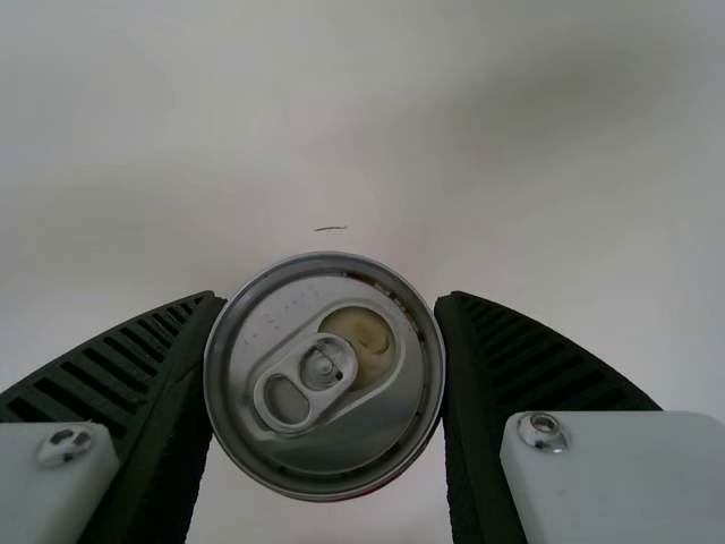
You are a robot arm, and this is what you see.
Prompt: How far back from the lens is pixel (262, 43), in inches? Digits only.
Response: 13

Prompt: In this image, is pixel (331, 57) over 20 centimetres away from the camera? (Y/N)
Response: Y.

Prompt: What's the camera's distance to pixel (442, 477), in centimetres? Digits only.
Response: 30

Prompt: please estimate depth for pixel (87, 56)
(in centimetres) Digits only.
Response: 32

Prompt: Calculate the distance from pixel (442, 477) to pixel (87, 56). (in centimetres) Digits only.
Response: 39

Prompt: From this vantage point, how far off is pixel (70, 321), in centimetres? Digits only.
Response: 29

